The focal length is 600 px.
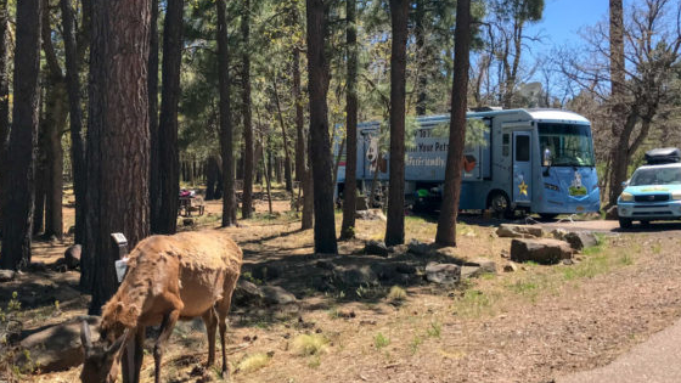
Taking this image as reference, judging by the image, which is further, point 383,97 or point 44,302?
point 383,97

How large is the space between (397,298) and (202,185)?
207ft

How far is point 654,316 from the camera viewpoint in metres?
7.71

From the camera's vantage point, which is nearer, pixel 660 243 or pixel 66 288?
pixel 66 288

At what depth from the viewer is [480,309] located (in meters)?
9.19

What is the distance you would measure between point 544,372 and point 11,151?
1023cm

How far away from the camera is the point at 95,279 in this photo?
303 inches

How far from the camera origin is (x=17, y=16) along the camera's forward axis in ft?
36.0

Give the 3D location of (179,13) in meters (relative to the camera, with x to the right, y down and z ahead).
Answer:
(-3.40, -3.74, 12.34)

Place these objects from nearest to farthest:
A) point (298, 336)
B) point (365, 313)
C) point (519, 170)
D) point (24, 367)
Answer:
1. point (24, 367)
2. point (298, 336)
3. point (365, 313)
4. point (519, 170)

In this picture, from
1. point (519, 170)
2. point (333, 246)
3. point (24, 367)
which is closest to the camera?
point (24, 367)

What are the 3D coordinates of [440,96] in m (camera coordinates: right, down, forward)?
(4.26, -4.08, 26.25)

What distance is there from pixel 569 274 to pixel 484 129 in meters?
7.75

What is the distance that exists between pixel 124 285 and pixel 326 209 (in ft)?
28.3

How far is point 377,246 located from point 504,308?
16.0 feet

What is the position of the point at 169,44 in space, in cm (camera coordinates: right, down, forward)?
(-365, -314, 1249)

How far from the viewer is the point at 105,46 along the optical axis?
700 cm

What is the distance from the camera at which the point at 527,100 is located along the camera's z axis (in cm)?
4016

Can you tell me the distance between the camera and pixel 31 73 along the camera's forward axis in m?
11.1

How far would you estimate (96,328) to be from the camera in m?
5.65

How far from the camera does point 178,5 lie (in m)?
12.2

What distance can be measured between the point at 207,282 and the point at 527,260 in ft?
29.9

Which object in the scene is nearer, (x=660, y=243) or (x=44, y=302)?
(x=44, y=302)
